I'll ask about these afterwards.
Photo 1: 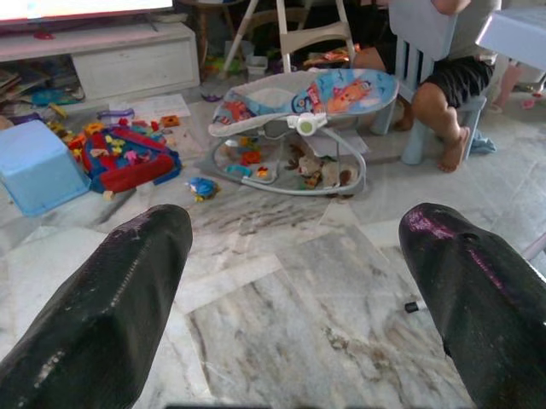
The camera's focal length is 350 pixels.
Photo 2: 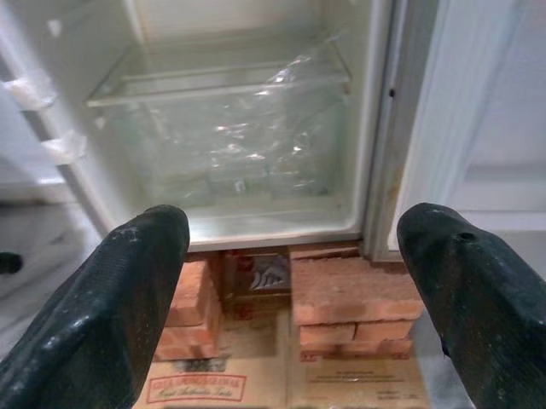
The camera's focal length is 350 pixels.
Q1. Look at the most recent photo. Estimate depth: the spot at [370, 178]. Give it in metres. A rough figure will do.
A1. The distance between the lens and the spot at [370, 178] is 0.5 m.

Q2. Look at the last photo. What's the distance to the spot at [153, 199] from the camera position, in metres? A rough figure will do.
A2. The distance from the camera to the spot at [153, 199] is 0.6 m.

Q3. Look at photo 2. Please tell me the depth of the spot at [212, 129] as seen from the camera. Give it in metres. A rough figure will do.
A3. Along the camera's viewing axis, the spot at [212, 129] is 0.6 m out.

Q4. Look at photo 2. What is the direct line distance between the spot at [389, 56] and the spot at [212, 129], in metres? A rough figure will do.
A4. The segment joining the spot at [389, 56] and the spot at [212, 129] has a length of 0.3 m.

